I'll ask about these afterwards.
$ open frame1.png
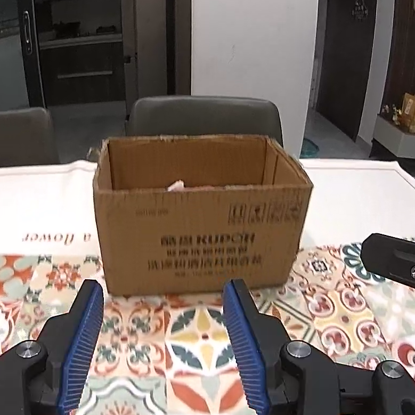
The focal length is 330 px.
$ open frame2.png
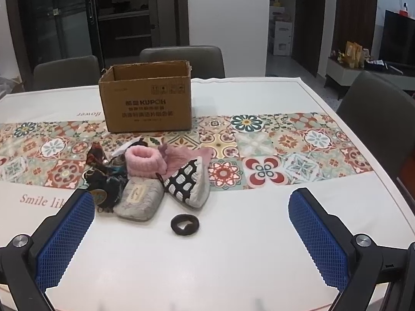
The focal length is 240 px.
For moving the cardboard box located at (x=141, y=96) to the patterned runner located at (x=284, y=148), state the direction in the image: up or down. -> down
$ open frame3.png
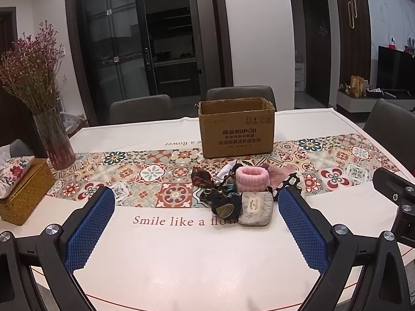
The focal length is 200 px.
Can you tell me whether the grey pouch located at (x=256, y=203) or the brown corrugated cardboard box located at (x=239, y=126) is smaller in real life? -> the grey pouch
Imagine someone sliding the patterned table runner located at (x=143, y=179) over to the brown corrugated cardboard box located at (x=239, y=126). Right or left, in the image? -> right
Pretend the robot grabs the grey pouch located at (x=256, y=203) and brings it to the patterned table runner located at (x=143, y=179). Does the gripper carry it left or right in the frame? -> left
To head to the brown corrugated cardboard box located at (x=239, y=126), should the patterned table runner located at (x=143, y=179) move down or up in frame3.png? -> up
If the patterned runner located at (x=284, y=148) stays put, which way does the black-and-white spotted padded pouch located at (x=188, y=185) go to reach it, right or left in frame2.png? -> right
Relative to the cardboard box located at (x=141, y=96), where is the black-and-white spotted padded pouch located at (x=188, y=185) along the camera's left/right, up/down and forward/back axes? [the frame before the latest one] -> right by 117 mm, down by 175 mm and back by 159 mm
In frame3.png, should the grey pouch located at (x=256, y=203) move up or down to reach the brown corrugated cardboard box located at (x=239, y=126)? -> up
